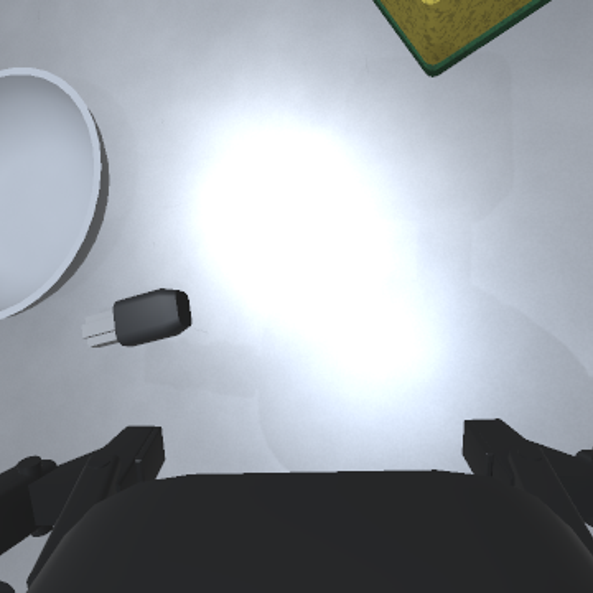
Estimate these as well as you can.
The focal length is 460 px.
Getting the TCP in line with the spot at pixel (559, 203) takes 7.6 cm to the right and 5.7 cm up.
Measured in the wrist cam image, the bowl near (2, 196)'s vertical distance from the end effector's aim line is 5.7 cm up.
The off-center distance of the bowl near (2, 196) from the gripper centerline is 13.8 cm to the left.
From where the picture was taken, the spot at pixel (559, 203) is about 14.3 cm away.
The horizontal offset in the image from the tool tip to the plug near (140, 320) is 6.1 cm to the left.
